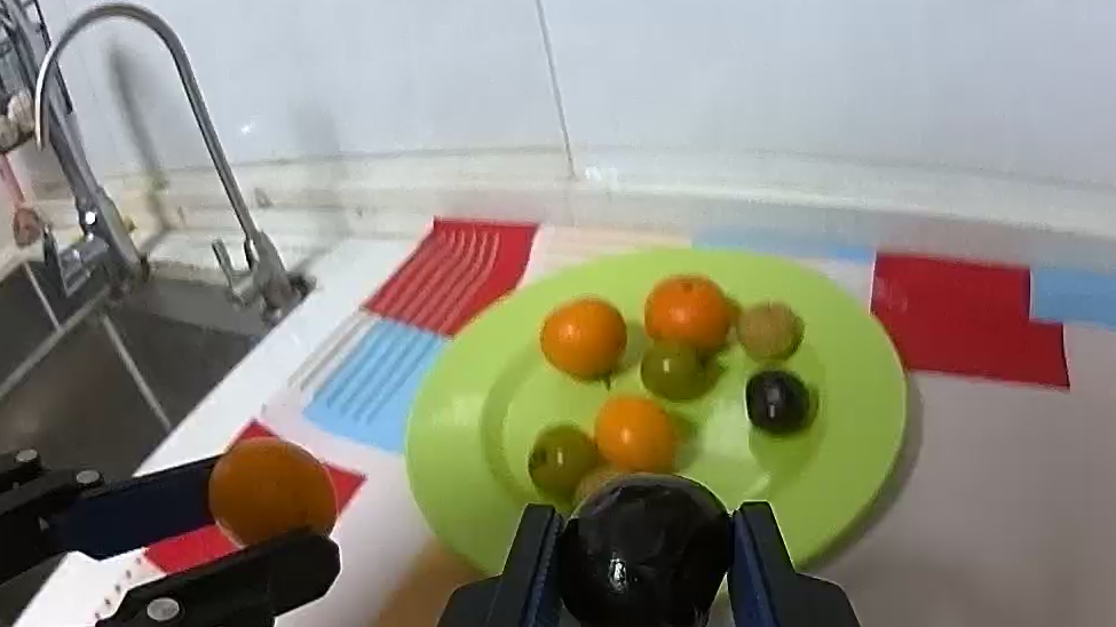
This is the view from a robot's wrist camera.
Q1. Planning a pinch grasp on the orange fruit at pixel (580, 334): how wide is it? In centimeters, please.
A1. 3.8

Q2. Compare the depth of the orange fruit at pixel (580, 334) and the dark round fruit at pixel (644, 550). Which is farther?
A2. orange fruit

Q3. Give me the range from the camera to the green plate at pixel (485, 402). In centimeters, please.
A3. 31.9

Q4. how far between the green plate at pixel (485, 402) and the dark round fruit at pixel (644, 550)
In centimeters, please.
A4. 22.7

